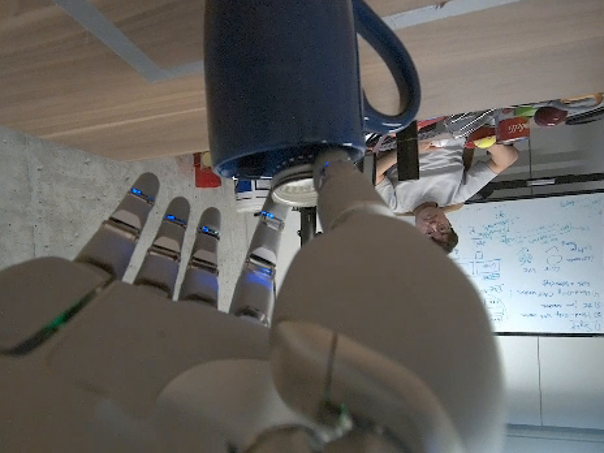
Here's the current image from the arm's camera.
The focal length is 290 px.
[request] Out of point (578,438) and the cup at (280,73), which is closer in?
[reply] The cup at (280,73).
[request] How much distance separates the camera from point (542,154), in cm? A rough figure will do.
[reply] 214 cm.
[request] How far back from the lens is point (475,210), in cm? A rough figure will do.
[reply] 202 cm.
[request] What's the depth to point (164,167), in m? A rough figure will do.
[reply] 0.69 m.
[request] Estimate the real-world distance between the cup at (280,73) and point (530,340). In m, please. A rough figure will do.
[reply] 2.66 m.
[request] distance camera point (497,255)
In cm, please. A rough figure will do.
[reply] 203 cm.
